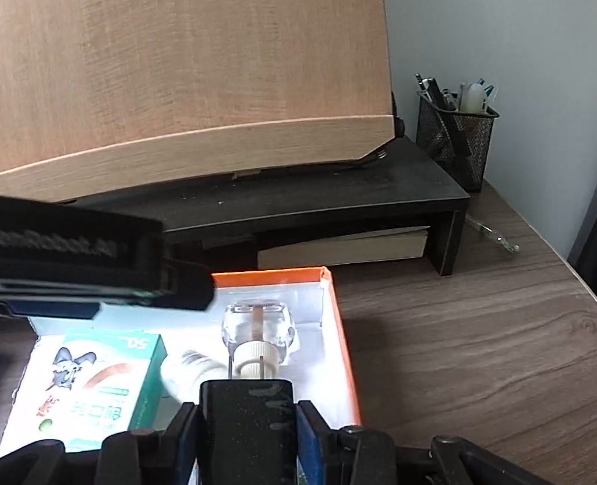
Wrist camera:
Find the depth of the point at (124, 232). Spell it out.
ten centimetres
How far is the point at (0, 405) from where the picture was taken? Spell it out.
twenty-four centimetres
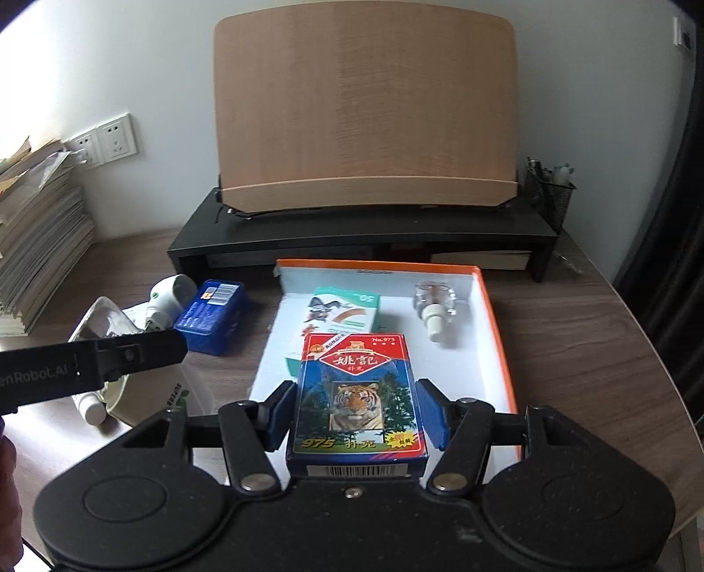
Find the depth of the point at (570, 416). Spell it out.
twenty-six centimetres
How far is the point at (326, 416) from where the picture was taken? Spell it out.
thirteen centimetres
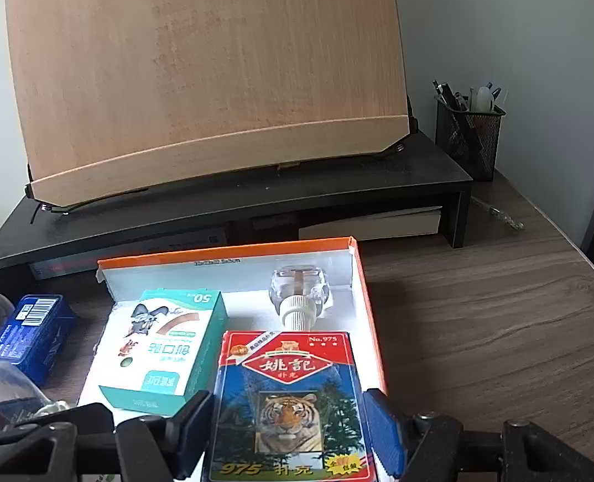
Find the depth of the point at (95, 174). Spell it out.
thirty-seven centimetres
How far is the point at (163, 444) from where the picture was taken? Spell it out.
nine centimetres
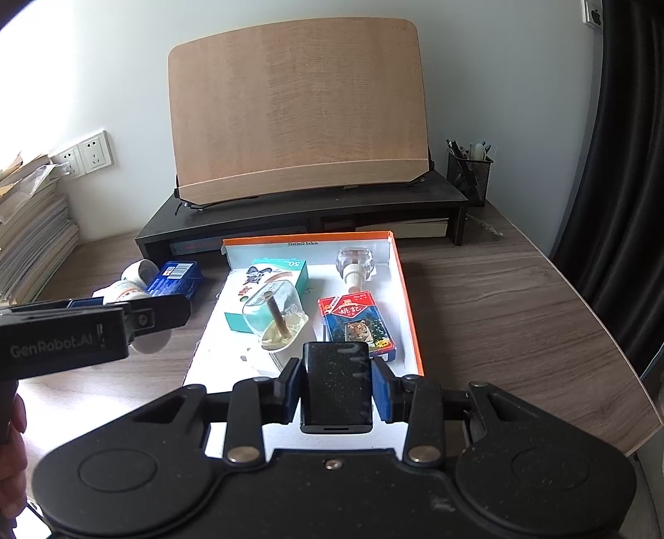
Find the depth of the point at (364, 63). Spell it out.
thirty-seven centimetres
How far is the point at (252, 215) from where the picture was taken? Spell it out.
forty centimetres
